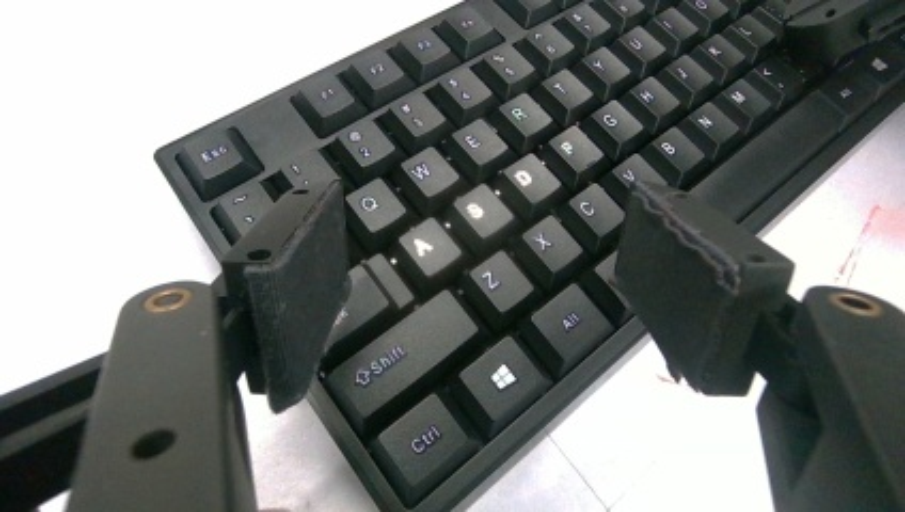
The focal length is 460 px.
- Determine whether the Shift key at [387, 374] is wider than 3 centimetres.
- No.
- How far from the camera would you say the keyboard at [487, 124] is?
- 14.4 centimetres.
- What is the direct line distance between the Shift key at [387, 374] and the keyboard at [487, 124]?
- 8.2 centimetres.
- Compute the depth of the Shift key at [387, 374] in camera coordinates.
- 11.2 centimetres.
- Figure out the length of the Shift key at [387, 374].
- 3.8 centimetres.
